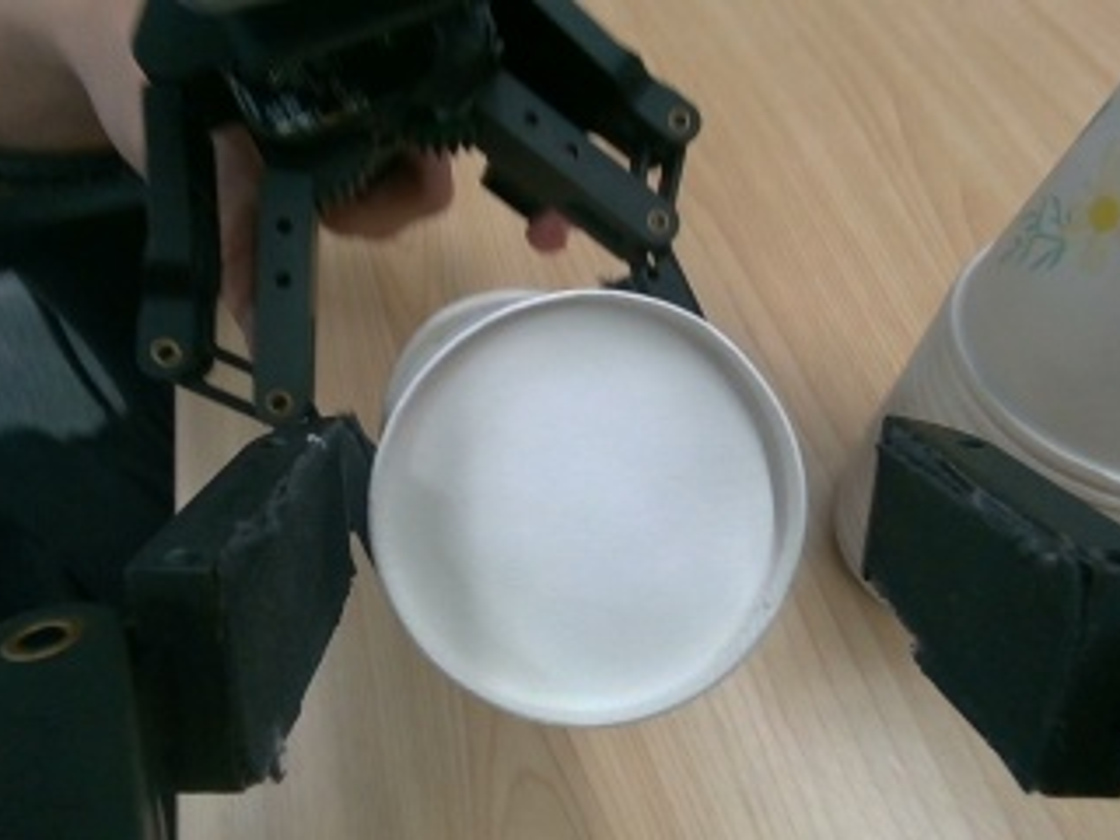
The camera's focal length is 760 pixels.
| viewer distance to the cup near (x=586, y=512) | 102mm. |
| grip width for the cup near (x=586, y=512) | 58mm. |
